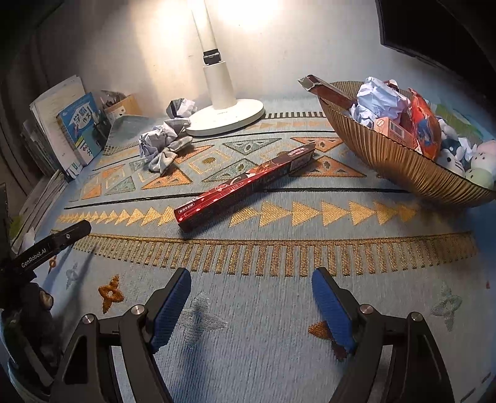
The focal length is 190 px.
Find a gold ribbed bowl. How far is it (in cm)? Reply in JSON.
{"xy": [396, 161], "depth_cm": 10.7}
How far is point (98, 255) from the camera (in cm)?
17.8
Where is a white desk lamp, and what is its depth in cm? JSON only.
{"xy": [223, 108], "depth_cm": 34.3}
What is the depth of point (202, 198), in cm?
17.1
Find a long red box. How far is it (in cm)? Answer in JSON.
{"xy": [248, 188], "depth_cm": 18.1}
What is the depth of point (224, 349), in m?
0.11
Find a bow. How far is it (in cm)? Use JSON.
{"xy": [167, 154], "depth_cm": 24.5}
